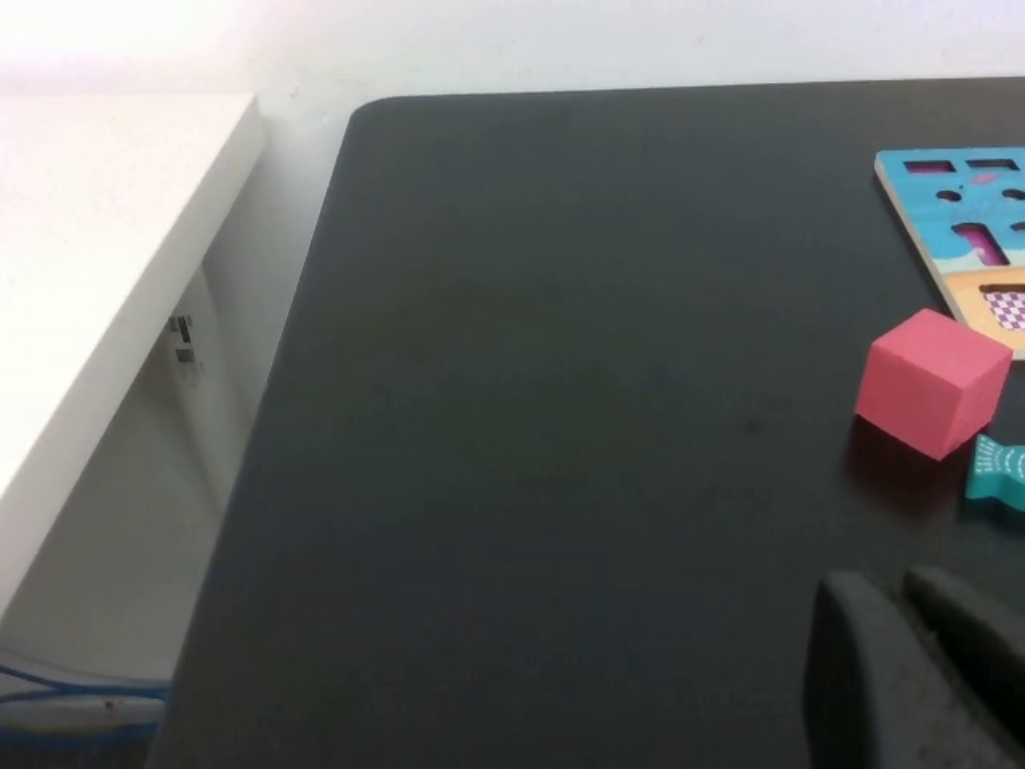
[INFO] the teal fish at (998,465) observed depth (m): 0.301
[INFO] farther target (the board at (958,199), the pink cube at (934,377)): board
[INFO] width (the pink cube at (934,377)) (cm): 4.5
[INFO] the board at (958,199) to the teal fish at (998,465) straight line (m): 0.200
